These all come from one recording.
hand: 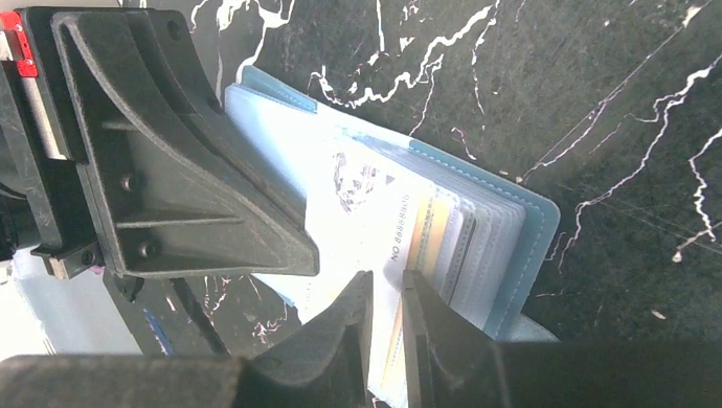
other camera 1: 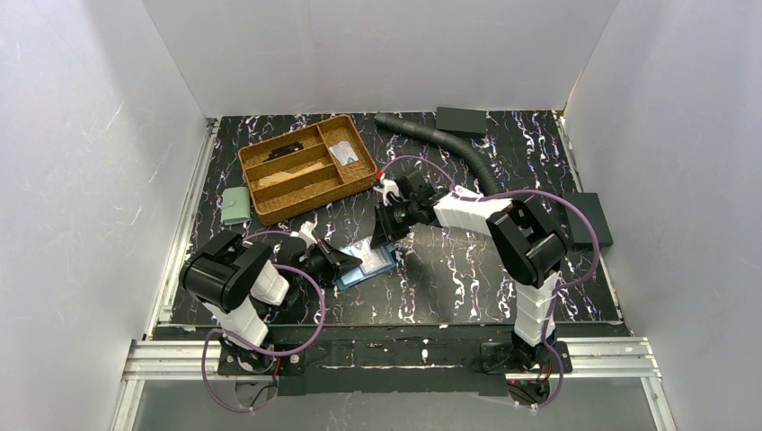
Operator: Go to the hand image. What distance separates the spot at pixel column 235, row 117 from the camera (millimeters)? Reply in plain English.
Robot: Around 200 millimetres.
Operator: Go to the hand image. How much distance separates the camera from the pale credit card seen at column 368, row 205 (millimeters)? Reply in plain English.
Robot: Estimated at 159 millimetres.
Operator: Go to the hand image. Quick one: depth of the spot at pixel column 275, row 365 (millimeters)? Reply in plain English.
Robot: I'd say 70 millimetres.
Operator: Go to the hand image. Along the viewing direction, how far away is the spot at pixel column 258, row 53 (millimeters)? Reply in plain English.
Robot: It's 213 millimetres away.
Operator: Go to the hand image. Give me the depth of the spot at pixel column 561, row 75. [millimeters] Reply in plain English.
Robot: Its depth is about 123 millimetres.
